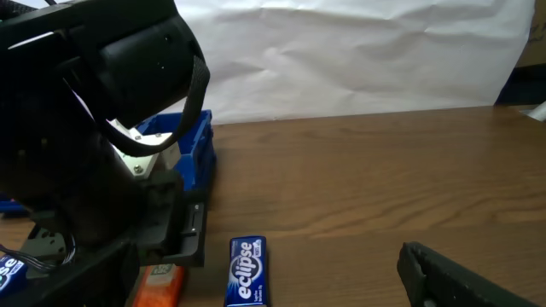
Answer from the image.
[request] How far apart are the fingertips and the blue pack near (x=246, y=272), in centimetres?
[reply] 18
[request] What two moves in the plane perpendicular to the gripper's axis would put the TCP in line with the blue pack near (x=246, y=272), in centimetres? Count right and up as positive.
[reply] [-3, -15]
